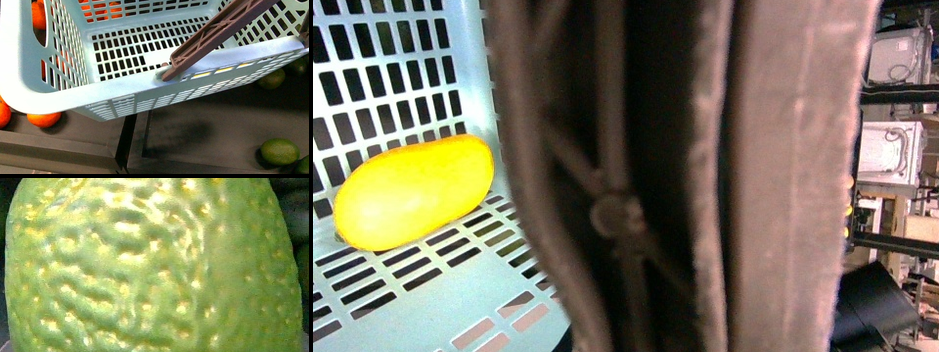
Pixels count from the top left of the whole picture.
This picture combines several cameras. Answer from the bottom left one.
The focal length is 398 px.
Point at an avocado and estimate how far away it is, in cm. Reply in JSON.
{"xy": [155, 282], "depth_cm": 6.0}
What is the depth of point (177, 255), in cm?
6.1
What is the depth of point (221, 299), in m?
0.061
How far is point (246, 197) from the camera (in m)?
0.067
